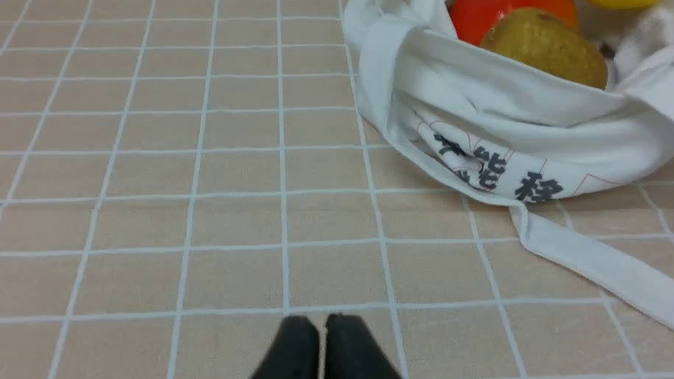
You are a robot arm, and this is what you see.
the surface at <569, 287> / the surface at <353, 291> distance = 98 millimeters
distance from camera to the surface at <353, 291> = 300 millimeters
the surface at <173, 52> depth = 455 millimeters
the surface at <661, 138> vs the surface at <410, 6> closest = the surface at <661, 138>
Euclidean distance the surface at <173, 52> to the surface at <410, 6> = 170 millimeters
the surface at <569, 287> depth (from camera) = 306 millimeters
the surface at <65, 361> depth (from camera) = 267 millimeters
